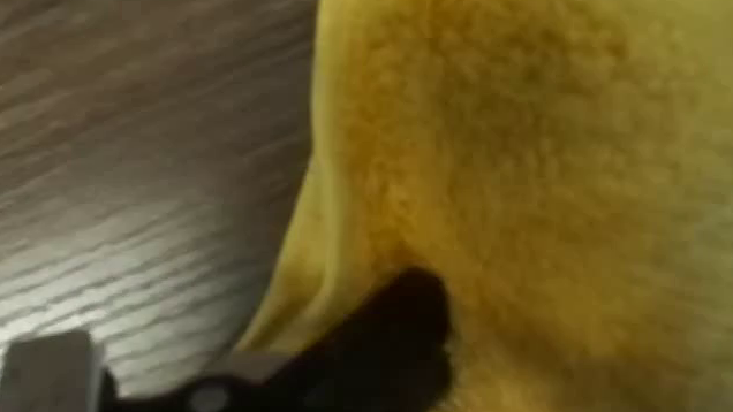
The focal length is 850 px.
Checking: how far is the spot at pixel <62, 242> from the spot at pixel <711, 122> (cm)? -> Roughly 11.1 cm
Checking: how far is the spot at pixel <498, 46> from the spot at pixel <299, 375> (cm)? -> Roughly 5.5 cm
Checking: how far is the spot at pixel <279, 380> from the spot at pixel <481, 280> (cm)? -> Roughly 4.4 cm
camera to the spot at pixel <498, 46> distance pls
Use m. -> Roughly 0.124 m
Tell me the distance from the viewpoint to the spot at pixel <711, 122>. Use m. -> Roughly 0.122 m
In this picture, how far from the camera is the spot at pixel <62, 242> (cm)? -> Roughly 15.7 cm
